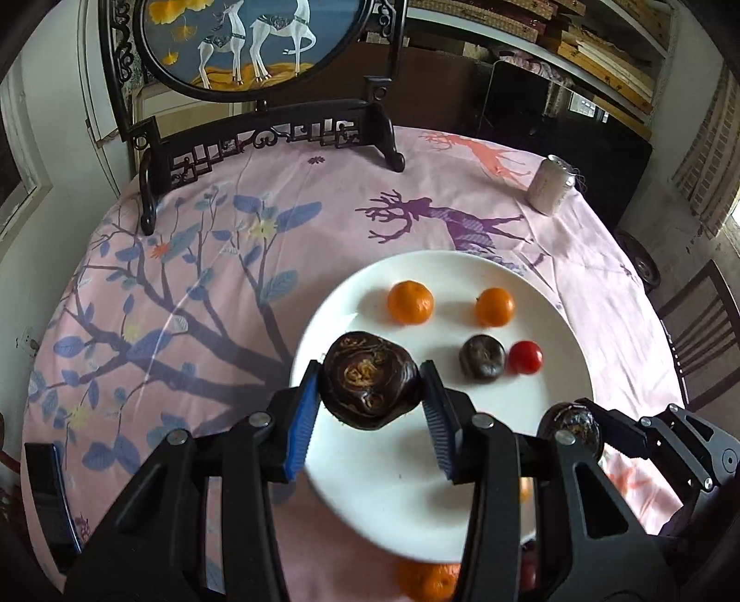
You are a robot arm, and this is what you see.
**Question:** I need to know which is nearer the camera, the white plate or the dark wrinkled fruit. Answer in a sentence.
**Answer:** Of the two, the white plate and the dark wrinkled fruit, the one nearest the camera is the dark wrinkled fruit.

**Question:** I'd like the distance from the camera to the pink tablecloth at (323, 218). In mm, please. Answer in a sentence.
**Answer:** The distance from the camera to the pink tablecloth comes out to 311 mm.

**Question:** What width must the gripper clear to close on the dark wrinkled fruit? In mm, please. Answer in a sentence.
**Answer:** The true width of the dark wrinkled fruit is 41 mm.

